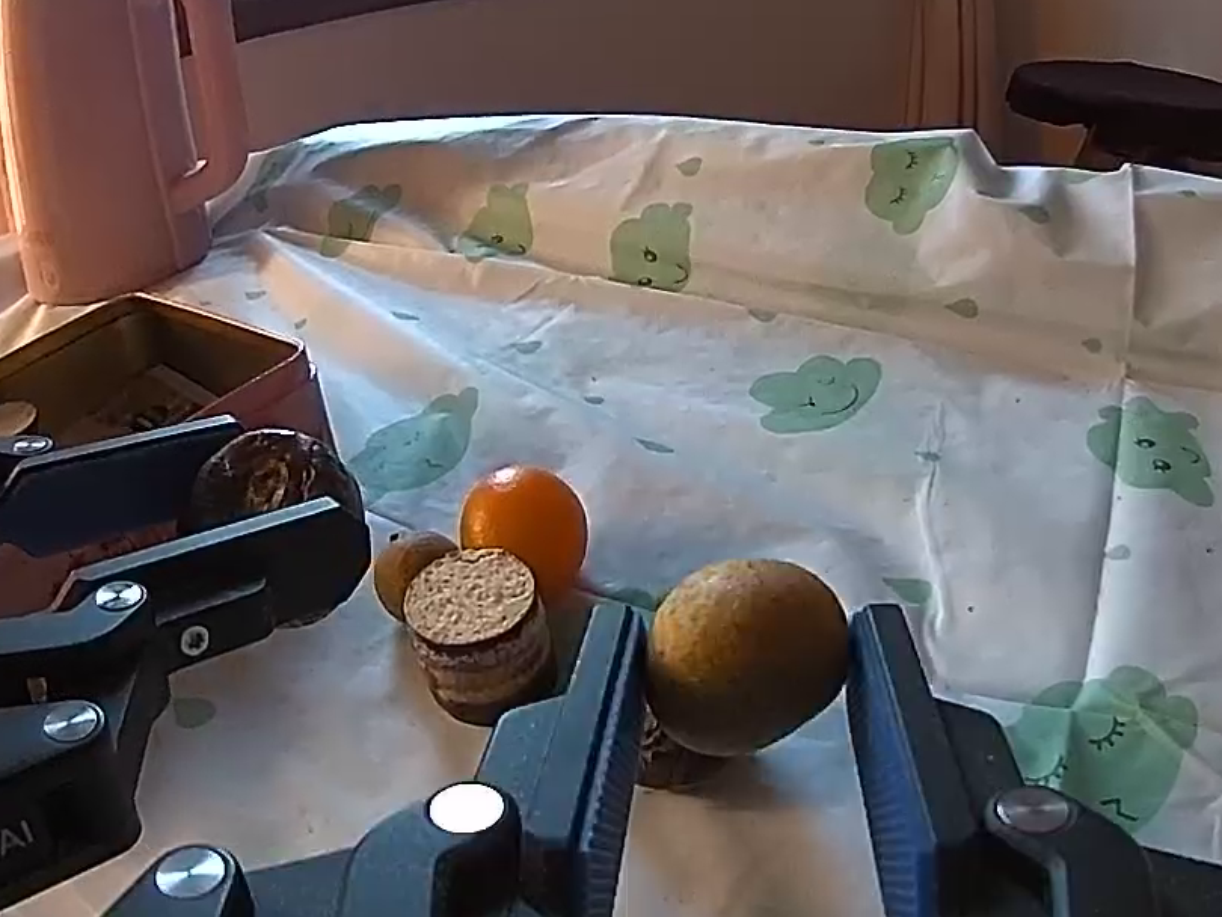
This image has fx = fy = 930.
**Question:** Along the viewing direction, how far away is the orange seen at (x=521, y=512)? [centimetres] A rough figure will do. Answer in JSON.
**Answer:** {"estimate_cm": 23}

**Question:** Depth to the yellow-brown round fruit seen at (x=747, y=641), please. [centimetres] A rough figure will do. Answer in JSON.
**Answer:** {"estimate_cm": 11}

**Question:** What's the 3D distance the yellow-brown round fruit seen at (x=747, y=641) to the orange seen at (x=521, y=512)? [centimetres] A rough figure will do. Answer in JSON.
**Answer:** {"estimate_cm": 14}

